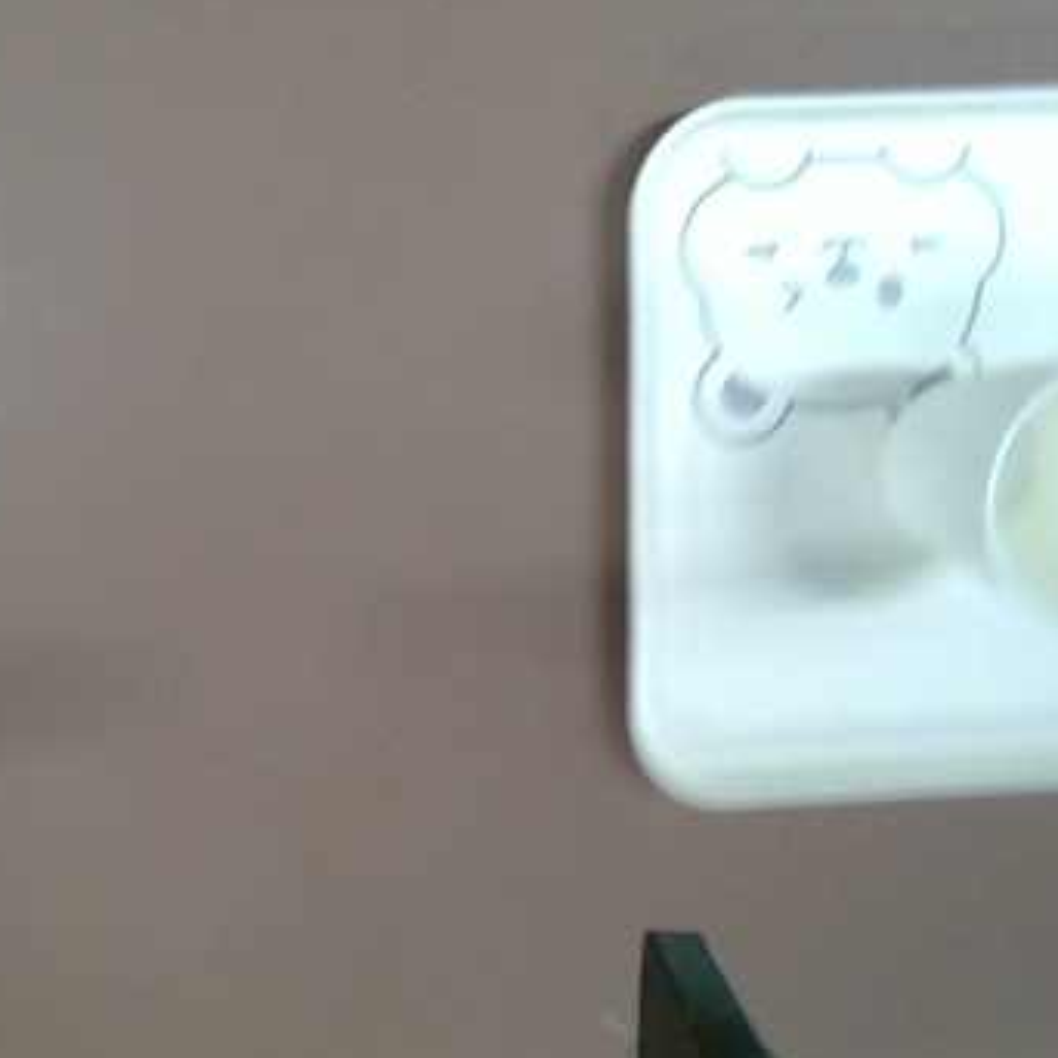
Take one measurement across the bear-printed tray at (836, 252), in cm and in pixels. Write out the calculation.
Actual span ≈ 22.7 cm
Edges: (985, 91), (985, 790)
Span in the image = 790 − 91 = 699 px
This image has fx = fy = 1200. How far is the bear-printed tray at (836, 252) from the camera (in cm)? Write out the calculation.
Distance = focal length × actual span / span in the image = 1200 × 22.7 / 699 = 39.0 cm
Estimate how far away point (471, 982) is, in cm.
41.2
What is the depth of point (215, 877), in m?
0.403
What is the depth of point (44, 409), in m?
0.374
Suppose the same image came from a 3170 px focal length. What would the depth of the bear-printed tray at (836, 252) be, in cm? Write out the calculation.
Distance = focal length × actual span / span in the image = 3170 × 22.7 / 699 = 102.9 cm
